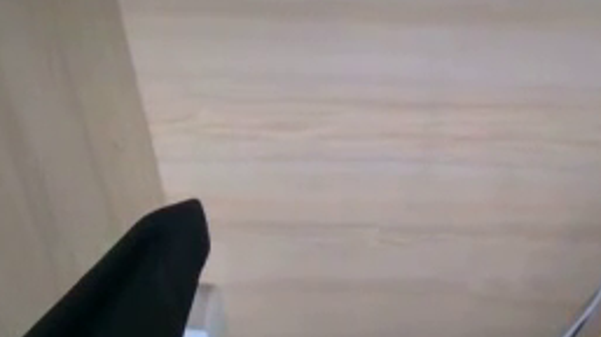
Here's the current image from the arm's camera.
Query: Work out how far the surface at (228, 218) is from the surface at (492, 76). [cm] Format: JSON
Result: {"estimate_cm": 37.2}
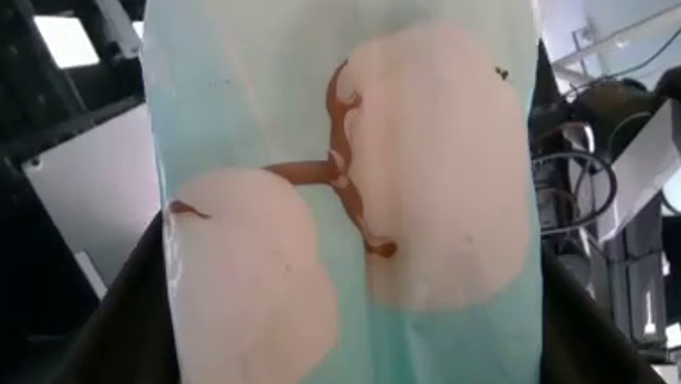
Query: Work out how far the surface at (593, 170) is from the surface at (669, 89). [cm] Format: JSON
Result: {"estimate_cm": 9.5}
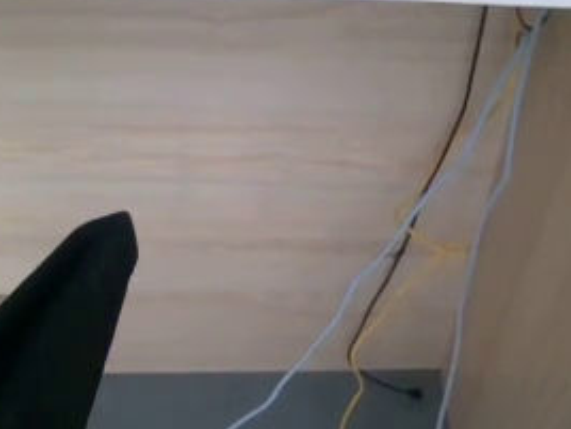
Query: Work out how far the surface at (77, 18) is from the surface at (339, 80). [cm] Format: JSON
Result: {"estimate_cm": 29.0}
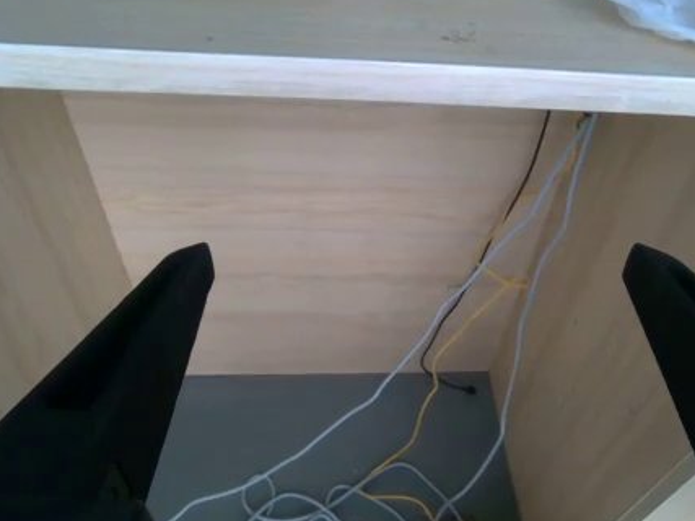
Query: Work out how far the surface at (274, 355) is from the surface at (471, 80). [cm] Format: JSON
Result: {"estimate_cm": 98.4}
